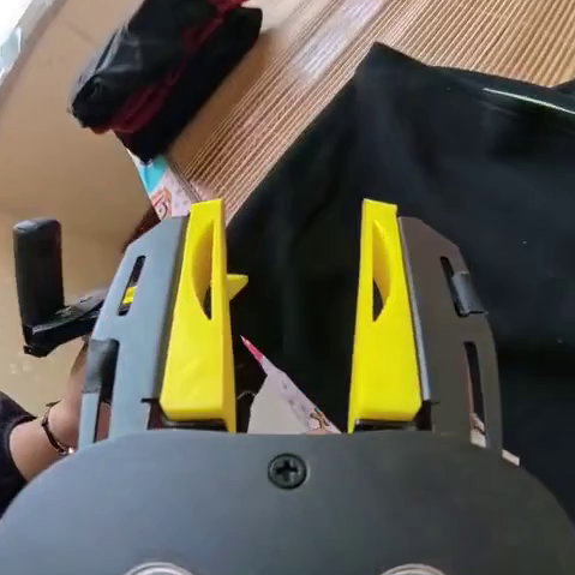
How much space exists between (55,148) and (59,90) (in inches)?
9.56

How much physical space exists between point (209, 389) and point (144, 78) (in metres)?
0.493

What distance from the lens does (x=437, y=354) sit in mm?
73

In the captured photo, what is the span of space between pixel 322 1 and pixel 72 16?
994mm

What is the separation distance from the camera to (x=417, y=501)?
1.86 inches

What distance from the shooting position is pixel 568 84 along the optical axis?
0.205m

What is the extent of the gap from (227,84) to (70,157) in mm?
1052

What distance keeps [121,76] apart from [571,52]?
0.558m

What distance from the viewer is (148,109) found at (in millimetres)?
466

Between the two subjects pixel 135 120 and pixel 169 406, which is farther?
pixel 135 120

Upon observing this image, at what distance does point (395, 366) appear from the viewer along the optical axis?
7.2 centimetres

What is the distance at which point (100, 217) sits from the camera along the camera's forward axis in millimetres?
1425

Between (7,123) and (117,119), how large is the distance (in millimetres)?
979

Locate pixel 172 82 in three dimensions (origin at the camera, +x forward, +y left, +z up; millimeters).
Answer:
(451, 187, 317)

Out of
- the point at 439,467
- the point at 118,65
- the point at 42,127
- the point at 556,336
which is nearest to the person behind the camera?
the point at 439,467

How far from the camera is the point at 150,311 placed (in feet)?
0.262

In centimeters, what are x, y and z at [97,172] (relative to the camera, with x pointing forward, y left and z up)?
(125.4, 81.8, 45.7)

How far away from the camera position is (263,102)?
429mm

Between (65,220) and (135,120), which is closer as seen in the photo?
(135,120)

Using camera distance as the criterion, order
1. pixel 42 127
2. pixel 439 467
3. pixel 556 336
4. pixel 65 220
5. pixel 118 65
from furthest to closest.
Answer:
pixel 65 220 → pixel 42 127 → pixel 118 65 → pixel 556 336 → pixel 439 467

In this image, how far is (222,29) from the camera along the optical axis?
0.424 meters

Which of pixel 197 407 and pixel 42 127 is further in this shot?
pixel 42 127

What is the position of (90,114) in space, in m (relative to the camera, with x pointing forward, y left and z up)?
(0.407, 0.297, 0.242)
